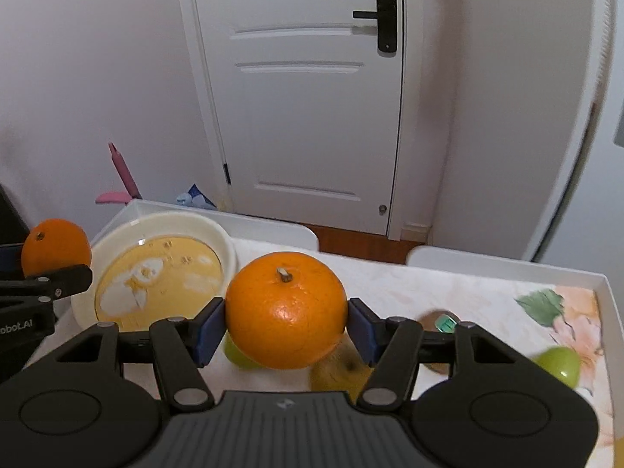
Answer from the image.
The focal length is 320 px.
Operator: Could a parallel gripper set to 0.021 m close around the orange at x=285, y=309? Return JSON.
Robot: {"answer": false}
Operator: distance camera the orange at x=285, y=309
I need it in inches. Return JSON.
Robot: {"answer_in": 4.7}
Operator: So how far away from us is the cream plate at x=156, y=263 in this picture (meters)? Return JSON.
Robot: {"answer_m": 0.379}
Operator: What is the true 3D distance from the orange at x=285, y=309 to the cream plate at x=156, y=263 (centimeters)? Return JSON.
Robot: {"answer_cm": 30.5}
